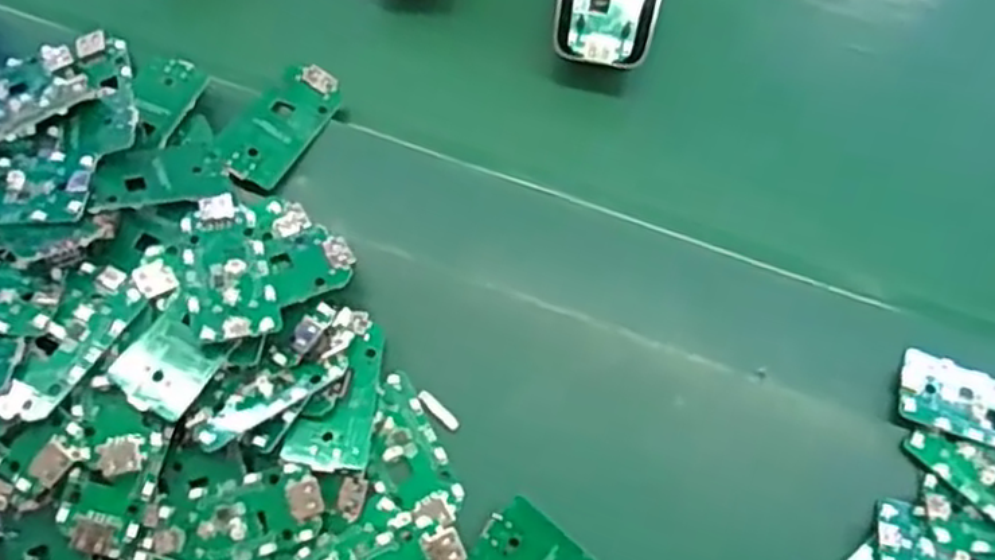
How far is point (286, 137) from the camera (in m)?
0.392
